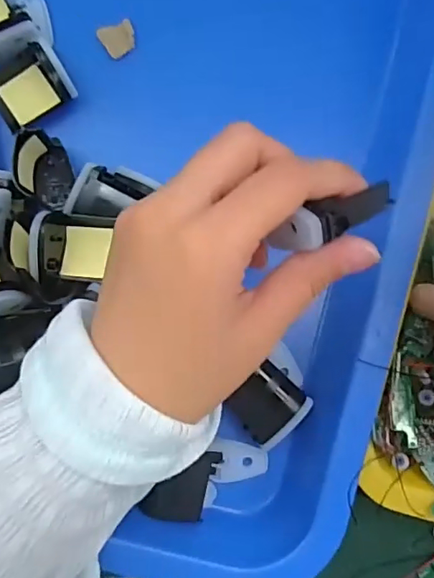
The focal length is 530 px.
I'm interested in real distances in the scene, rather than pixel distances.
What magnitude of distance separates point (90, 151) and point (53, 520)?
185 millimetres

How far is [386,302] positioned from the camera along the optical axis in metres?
0.25

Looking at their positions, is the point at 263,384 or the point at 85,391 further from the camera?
the point at 263,384

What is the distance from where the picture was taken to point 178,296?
6.29 inches

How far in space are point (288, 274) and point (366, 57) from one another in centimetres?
18.2

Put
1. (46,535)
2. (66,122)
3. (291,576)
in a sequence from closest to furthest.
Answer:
(46,535) → (291,576) → (66,122)

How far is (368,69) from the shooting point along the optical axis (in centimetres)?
29.5

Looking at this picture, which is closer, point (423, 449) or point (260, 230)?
point (260, 230)

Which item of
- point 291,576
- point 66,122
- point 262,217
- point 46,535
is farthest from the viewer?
point 66,122

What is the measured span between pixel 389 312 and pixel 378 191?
84 mm

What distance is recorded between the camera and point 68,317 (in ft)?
0.64

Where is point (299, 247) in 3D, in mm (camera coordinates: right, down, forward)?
(27, -14, 176)

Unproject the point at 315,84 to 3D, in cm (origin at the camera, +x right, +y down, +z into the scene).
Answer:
(5.7, -11.9, 30.7)

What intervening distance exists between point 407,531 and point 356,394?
0.09 metres

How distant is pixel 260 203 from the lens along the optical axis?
0.16 metres

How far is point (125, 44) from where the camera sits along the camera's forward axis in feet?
0.93

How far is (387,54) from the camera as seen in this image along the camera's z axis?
0.954 ft

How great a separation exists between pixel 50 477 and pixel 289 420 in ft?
0.43

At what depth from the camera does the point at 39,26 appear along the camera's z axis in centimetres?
27.7

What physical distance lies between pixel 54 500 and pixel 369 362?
15.2 cm

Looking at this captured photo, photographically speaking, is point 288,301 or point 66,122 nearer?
point 288,301

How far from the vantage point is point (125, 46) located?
284 mm

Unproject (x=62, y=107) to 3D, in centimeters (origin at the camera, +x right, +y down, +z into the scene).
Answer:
(-8.4, -9.9, 28.3)
